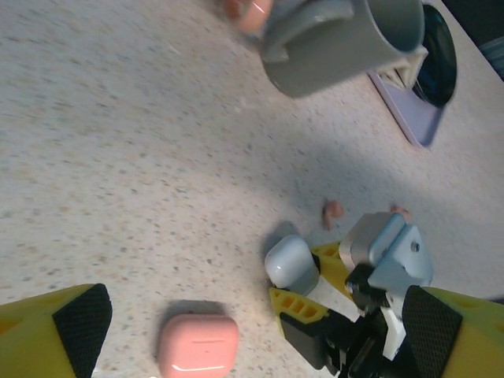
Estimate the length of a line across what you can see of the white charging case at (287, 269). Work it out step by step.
True size ≈ 4.6 cm
Edge pixels: (269, 279), (314, 256)
Apparent size = sqrt((314 - 269)^2 + (279 - 256)^2) = 51 px
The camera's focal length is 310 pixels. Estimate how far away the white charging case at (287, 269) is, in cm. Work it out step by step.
Distance = focal length * true size / apparent size = 310 * 4.6 / 51 = 28.0 cm
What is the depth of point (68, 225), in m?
0.19
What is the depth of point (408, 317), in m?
0.09
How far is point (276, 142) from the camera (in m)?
0.29
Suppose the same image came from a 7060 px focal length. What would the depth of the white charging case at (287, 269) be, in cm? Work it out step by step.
Distance = focal length * true size / apparent size = 7060 * 4.6 / 51 = 636.8 cm
